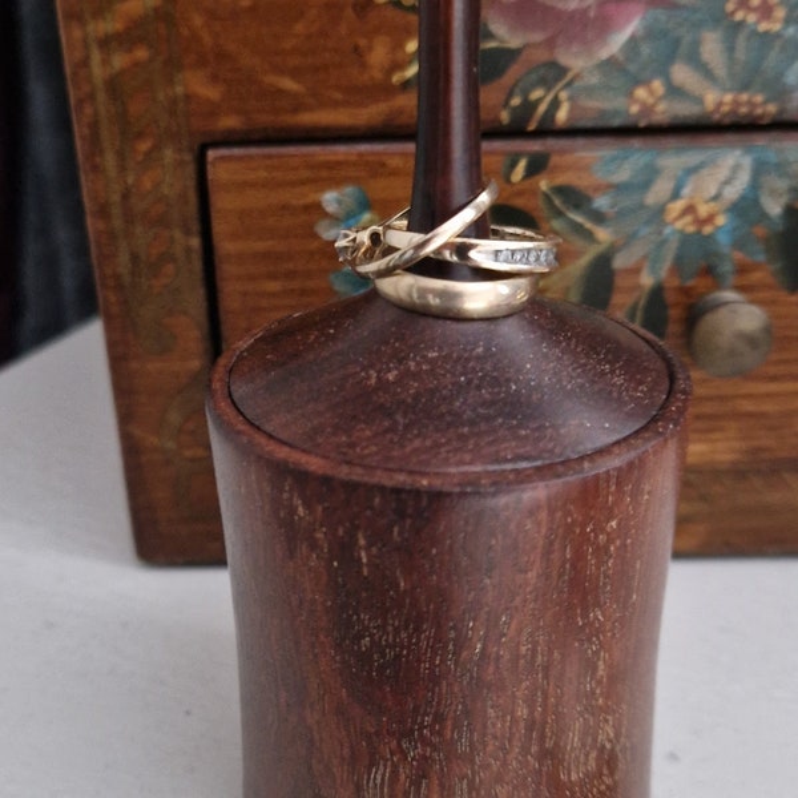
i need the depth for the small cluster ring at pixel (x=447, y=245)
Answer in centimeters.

18.2

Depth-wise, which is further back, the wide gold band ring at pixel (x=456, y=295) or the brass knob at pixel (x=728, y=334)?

brass knob

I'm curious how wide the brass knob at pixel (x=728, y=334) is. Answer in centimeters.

1.3

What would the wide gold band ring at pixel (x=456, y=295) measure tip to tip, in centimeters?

1.7

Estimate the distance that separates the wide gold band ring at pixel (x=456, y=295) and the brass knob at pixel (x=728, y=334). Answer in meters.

0.073

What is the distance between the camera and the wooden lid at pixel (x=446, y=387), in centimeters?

18.0

